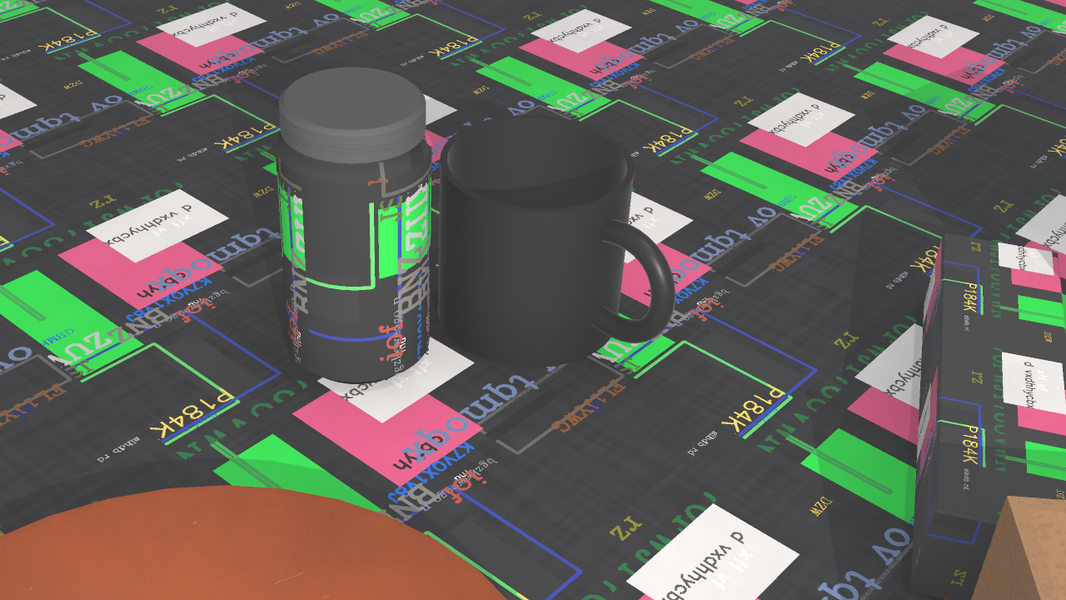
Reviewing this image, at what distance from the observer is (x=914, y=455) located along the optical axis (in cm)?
56.0

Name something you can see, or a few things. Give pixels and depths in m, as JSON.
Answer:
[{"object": "jar", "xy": [355, 222], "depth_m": 0.525}, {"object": "mug", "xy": [540, 257], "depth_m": 0.560}]

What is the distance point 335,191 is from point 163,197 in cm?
20.5

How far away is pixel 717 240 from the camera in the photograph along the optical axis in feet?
2.244

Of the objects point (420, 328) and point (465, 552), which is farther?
point (420, 328)

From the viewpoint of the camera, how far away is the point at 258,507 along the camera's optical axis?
491 millimetres

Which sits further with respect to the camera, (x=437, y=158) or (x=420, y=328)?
(x=437, y=158)

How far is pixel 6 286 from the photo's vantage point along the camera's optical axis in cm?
62.1

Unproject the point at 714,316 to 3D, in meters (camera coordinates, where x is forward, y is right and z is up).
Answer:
(0.631, 0.083, -0.007)

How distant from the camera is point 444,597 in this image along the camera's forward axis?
1.523ft

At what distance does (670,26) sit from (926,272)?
0.292 m

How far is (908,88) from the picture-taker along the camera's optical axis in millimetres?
834

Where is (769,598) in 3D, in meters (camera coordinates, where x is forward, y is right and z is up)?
(0.492, 0.085, -0.107)

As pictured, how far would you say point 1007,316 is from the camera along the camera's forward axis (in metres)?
0.572

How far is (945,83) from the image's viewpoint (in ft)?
2.764

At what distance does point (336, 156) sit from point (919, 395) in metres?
0.268

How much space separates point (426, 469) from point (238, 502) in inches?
3.09
